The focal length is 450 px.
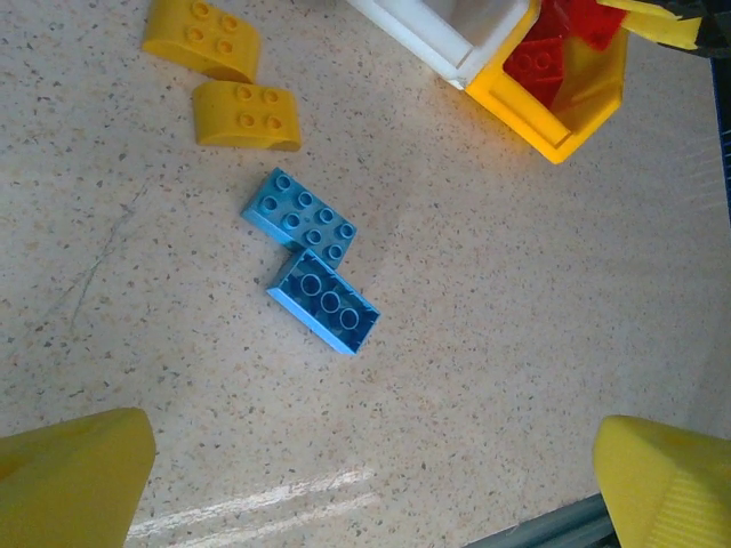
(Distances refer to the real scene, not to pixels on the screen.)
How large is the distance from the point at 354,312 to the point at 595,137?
1.234ft

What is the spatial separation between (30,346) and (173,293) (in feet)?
0.218

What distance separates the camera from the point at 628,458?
81mm

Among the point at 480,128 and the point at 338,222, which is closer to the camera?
the point at 338,222

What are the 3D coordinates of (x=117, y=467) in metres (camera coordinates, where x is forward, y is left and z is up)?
(0.082, 0.046, -0.036)

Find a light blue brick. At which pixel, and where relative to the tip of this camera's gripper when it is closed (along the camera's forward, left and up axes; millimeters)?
[299, 218], offset (165, 39, 66)

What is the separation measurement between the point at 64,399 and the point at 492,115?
1.230 ft

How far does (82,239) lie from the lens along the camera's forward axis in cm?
21.9

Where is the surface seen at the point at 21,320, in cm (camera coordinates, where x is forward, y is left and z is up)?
(20.3, 15.9, -2.2)

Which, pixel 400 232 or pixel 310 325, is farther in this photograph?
pixel 400 232

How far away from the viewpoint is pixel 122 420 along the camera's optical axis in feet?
0.276

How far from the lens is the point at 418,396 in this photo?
0.318 meters

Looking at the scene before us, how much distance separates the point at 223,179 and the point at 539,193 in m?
0.295

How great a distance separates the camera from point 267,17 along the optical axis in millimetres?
287

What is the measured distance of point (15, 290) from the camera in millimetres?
203

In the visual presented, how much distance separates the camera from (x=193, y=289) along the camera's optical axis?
0.245m

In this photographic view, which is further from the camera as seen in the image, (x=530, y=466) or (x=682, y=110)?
(x=682, y=110)

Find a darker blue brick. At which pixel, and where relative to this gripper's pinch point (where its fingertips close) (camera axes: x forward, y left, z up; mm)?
(326, 301), offset (178, 25, 17)

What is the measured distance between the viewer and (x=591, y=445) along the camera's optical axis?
16.43 inches
